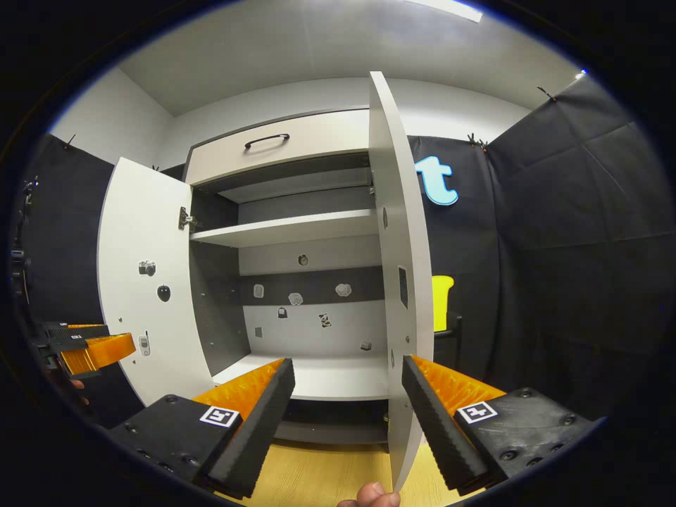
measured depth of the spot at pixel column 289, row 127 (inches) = 18.6
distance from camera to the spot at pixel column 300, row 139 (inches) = 18.3
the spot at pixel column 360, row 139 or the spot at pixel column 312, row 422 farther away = spot at pixel column 312, row 422
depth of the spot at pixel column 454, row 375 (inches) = 3.8
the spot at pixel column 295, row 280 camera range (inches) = 30.0
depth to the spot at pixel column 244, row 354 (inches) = 27.9
